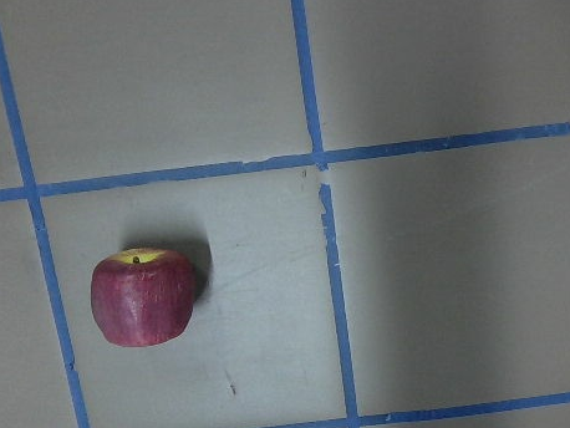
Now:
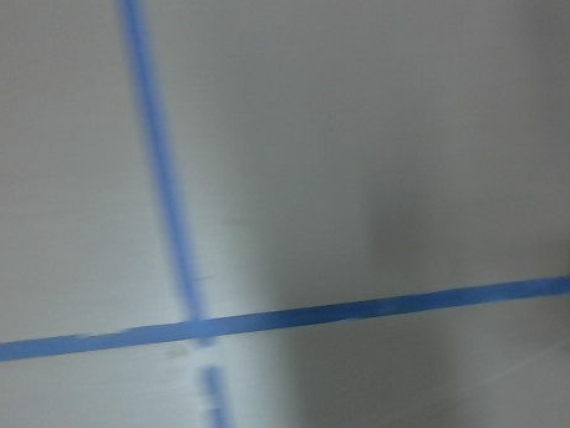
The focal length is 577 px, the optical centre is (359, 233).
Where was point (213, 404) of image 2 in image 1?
[321, 210]
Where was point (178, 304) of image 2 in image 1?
[304, 141]
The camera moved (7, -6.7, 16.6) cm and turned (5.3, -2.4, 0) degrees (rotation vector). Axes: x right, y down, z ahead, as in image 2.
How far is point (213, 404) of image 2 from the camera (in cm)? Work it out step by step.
Same point in image 1: (321, 210)
Lens distortion: small
With the camera's turn undone = (321, 210) rotated by (-5.3, 2.4, 0) degrees = (345, 263)
Parallax in y = 263 - 404 = -141 px
Pixels from centre = 263 - 233 = 30 px
Depth = (focal length * move down - pixels from centre * move ahead) / parallax = (577 * (-6.7) - 30 * 16.6) / (-141) = (-3865.9 - 498) / (-141) = -4363.9 / (-141) = 30.9 cm
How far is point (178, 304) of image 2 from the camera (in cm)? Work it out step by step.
Same point in image 1: (304, 141)
Lens distortion: small
With the camera's turn undone = (304, 141) rotated by (-5.3, 2.4, 0) degrees = (329, 195)
Parallax in x = 329 - 178 = 151 px
Pixels from centre = 329 - 359 = -30 px
Depth = (focal length * move right - pixels from centre * move ahead) / parallax = (577 * 7 - (-30) * 16.6) / 151 = (4039 - (-498)) / 151 = 4537 / 151 = 30.0 cm
